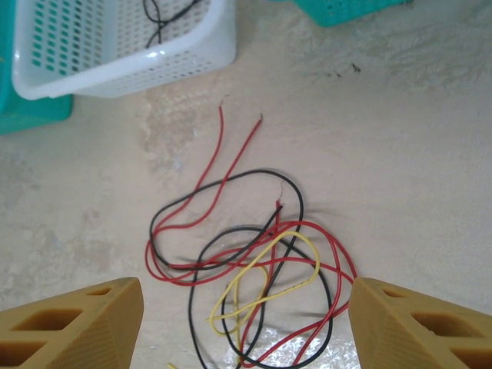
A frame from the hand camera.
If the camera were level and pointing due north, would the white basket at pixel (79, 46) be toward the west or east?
west
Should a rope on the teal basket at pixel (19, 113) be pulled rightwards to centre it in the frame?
yes
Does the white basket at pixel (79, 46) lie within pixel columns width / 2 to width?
no
